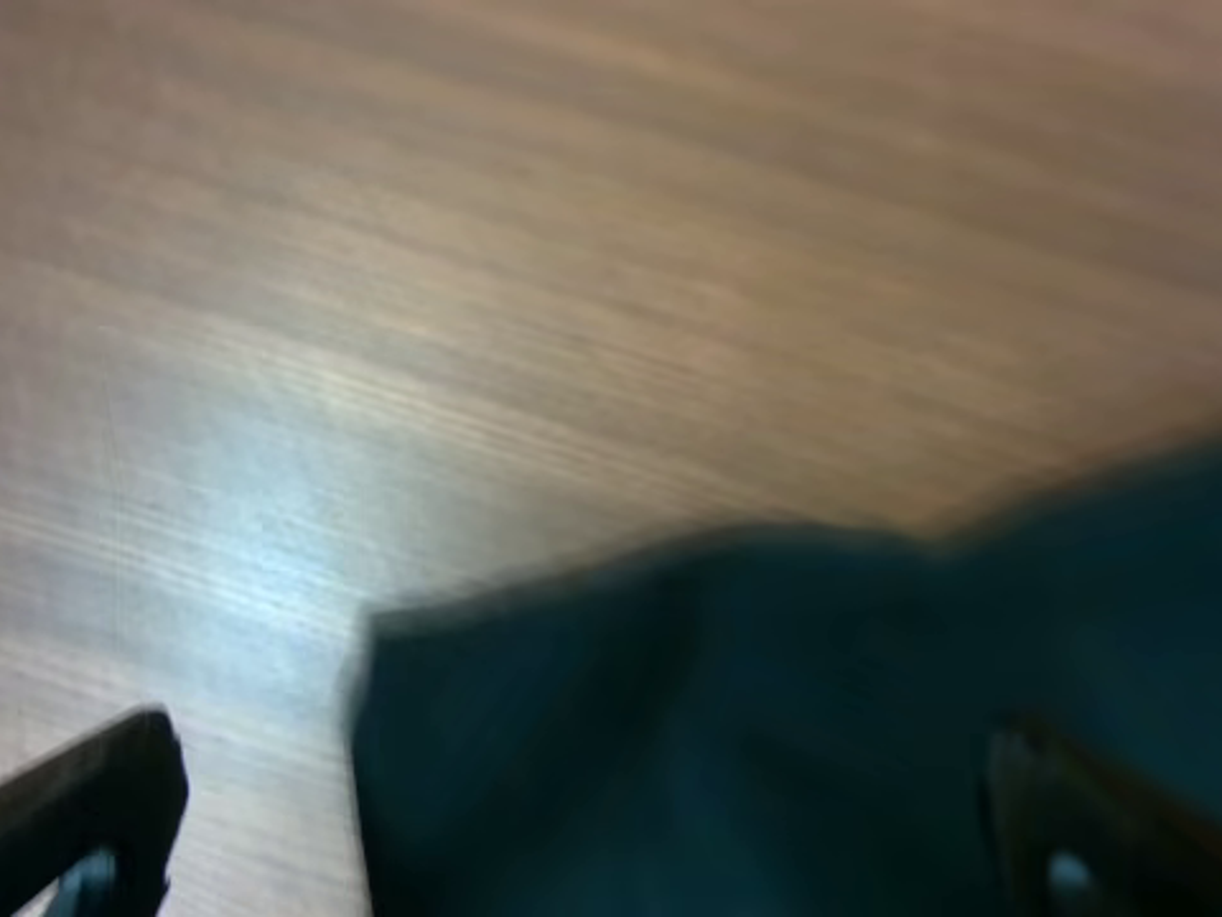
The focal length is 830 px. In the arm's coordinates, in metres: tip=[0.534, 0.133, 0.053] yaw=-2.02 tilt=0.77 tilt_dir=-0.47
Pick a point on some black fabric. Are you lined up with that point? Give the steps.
Black fabric: at (670, 734)
Going straight down, the gripper lands at: (576, 742)
Gap right in the picture ≈ 0.018 m
Gap up in the picture ≈ 0.002 m
Picture right, in the arm's axes = (cos(yaw), sin(yaw)) = (cos(-2.02), sin(-2.02)) = (-0.434, -0.901)
Picture up, in the arm's axes = (-sin(yaw), cos(yaw)) = (0.901, -0.434)
Move = gap right × picture right + gap up × picture up = 0.018 × (-0.434, -0.901) + 0.002 × (0.901, -0.434) = (-0.006, -0.017) m
Target = tip + move = (0.534, 0.133) + (-0.006, -0.017) = (0.528, 0.116) m
Length of the move = √((-0.006)² + (-0.017)²) = 0.018 m
Lined up (within 0.02 m)? 0.018 < 0.02, so yes
